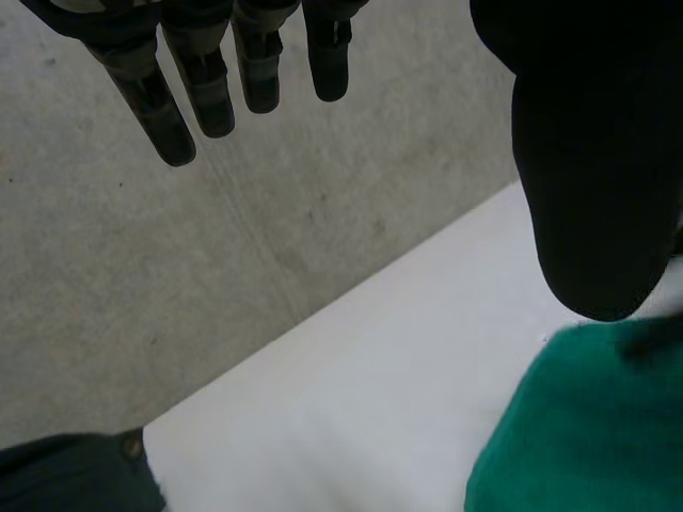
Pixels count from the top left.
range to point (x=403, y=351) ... 46.8 centimetres.
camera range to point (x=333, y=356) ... 53.5 centimetres.
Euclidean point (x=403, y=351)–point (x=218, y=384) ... 31.2 centimetres.
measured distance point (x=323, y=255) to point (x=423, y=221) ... 22.3 centimetres.
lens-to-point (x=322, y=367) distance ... 52.1 centimetres.
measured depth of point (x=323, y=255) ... 72.7 centimetres.
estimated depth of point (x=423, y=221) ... 82.3 centimetres.
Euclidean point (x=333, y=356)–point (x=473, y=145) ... 57.3 centimetres.
